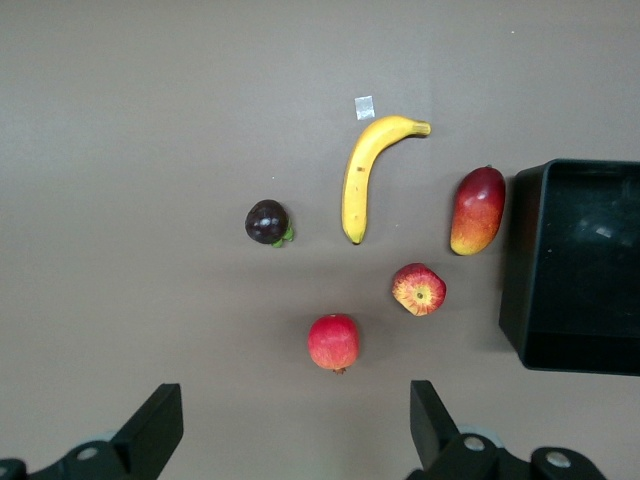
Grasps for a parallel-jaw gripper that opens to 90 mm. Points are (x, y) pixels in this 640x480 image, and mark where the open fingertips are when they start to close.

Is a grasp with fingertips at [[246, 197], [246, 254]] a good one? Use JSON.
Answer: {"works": false, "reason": "slips"}

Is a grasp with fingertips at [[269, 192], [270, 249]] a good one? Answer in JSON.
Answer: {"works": true}

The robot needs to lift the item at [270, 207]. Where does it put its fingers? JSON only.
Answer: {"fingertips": [[255, 196], [283, 246]]}

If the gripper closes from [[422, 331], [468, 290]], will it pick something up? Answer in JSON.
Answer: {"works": false, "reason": "misses"}

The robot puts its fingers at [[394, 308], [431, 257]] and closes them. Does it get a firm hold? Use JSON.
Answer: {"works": true}

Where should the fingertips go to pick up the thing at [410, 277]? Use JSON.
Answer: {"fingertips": [[389, 301], [446, 272]]}

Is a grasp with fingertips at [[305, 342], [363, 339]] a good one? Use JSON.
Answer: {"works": true}

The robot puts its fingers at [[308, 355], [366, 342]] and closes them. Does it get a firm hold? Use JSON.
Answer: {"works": true}

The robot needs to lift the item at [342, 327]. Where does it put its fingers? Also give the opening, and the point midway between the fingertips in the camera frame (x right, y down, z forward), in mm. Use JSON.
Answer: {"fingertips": [[303, 336], [364, 344]], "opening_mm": 90, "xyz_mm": [16, 140, 564]}

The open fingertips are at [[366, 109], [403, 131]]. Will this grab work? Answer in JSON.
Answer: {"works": false, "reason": "finger_hits_object"}

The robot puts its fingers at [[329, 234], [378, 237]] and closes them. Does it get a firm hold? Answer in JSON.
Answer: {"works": false, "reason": "off_balance"}

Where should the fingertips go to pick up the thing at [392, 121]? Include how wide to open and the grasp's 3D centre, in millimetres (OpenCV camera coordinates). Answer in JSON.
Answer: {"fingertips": [[342, 156], [377, 177]], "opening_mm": 58, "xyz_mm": [52, -109, 545]}

